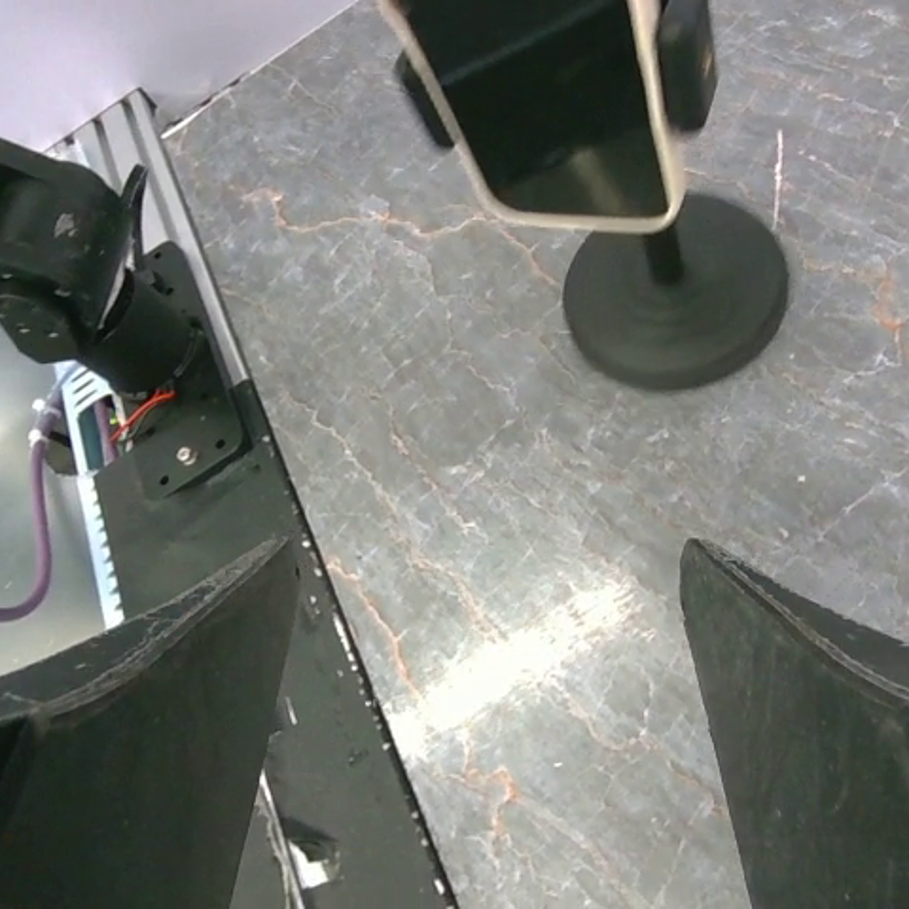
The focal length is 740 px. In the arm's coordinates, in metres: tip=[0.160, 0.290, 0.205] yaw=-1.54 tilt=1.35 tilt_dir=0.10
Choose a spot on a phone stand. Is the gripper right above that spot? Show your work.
Phone stand: pixel (677, 307)
Spot straight below the gripper: (631, 700)
Error right in the picture ~ 0.043 m
Error up in the picture ~ 0.179 m
Picture right, in the arm's axes = (cos(yaw), sin(yaw)) = (cos(-1.54), sin(-1.54)) = (0.031, -1.000)
Picture up, in the arm's axes = (-sin(yaw), cos(yaw)) = (1.000, 0.031)
Move = error right * picture right + error up * picture up = 0.043 * (0.031, -1.000) + 0.179 * (1.000, 0.031) = (0.180, -0.037) m
New position = tip + move = (0.160, 0.290) + (0.180, -0.037) = (0.340, 0.253) m
Length of the move = sqrt(0.180**2 + (-0.037)**2) = 0.184 m
Lined up (within 0.02 m)? 0.184 >= 0.02, so no
